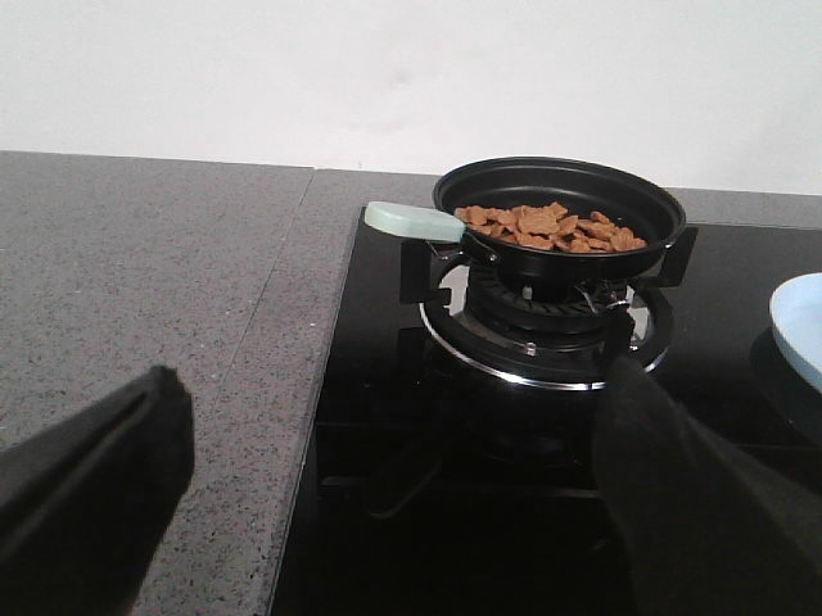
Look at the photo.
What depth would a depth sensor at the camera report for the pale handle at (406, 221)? 32.6 centimeters
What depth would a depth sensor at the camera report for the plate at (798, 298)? 47.0 centimeters
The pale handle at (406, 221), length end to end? 5.7 centimeters
